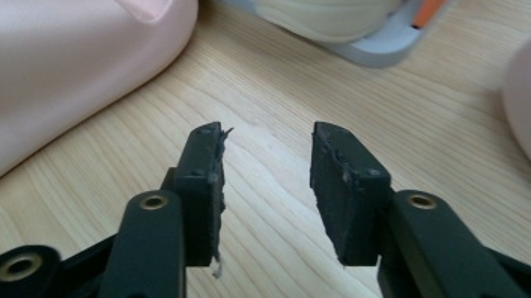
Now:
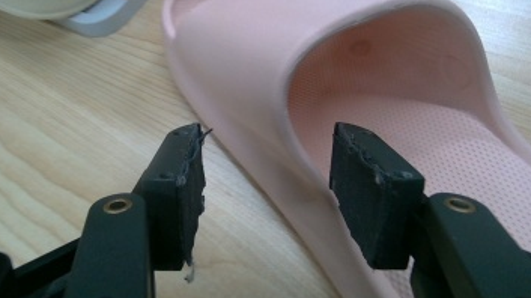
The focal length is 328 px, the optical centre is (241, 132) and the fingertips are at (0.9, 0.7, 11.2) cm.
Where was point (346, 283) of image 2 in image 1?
out of view
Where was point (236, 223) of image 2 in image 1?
out of view
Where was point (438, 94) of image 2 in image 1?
out of view
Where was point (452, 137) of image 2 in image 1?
out of view
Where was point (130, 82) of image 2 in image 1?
[432, 133]
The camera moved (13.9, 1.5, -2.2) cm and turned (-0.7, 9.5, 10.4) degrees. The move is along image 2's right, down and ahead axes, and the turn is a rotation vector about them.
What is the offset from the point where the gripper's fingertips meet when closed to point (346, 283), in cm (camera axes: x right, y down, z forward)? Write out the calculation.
In image 1: out of view, so can't triangulate
Estimated depth: about 10.9 cm
Right of the camera = (x - centre x) * depth / focal length = (346 - 241) * 10.9 / 328 = 3.5 cm
Down from the camera = (y - centre y) * depth / focal length = (283 - 132) * 10.9 / 328 = 5.0 cm
Offset = (right, down, depth) - fingertips = (3.5, 5.0, 10.9) - (0.9, 0.7, 11.2) = (2.6, 4.3, -0.3) cm
Between the fingers? no
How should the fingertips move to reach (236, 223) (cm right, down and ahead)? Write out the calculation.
In image 1: out of view, so can't triangulate
Estimated depth: about 15.5 cm
Right of the camera = (x - centre x) * depth / focal length = (236 - 241) * 15.5 / 328 = -0.2 cm
Down from the camera = (y - centre y) * depth / focal length = (223 - 132) * 15.5 / 328 = 4.3 cm
Offset = (right, down, depth) - fingertips = (-0.2, 4.3, 15.5) - (0.9, 0.7, 11.2) = (-1.1, 3.6, 4.3) cm
Between the fingers? no
